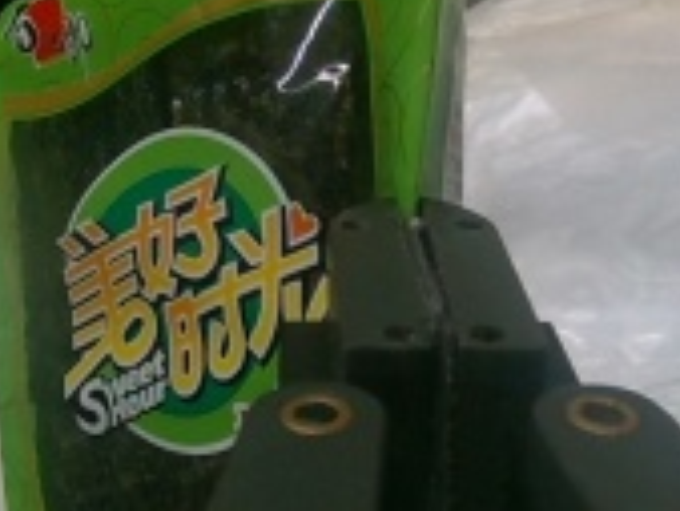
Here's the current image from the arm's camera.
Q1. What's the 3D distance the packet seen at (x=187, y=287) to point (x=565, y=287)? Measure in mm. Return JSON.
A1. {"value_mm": 168}

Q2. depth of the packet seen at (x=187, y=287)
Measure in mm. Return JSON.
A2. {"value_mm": 154}

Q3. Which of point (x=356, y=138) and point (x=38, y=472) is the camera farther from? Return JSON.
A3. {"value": "point (x=38, y=472)"}

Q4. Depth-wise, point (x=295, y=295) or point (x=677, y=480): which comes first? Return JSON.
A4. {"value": "point (x=677, y=480)"}

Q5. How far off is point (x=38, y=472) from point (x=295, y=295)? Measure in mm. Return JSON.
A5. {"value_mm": 76}

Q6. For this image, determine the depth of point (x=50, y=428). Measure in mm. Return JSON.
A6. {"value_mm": 173}

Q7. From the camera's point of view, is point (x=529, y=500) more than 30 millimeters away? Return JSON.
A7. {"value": true}

